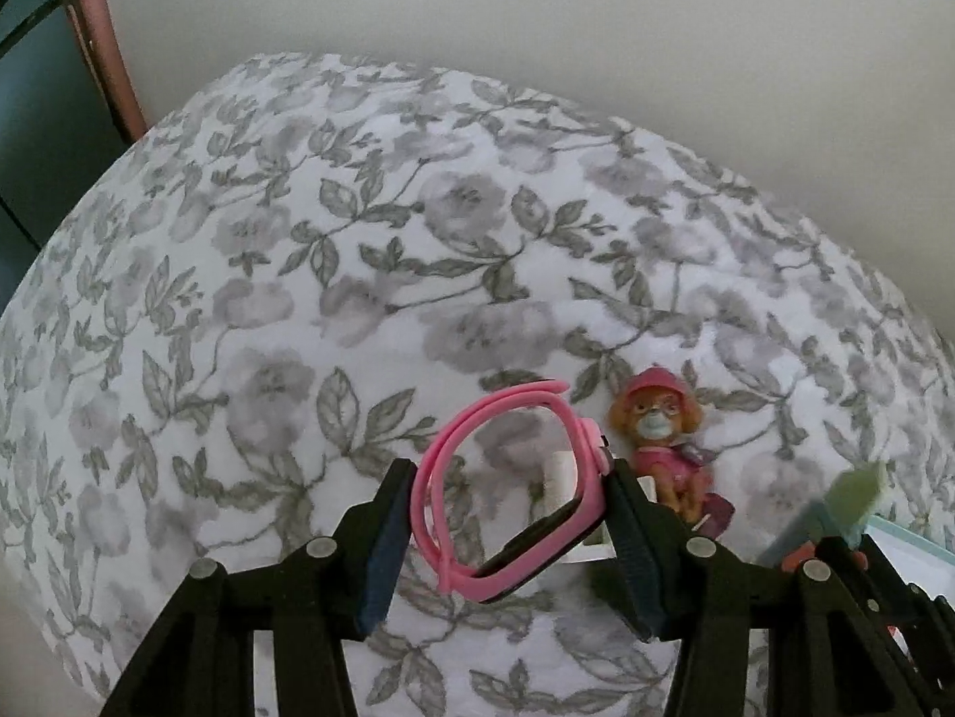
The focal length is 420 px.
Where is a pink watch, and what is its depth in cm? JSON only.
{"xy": [547, 539], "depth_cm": 10.3}
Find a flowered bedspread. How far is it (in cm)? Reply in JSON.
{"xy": [333, 250], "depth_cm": 25.9}
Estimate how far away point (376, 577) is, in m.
0.073
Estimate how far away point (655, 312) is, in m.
0.237
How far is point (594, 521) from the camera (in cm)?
10.7
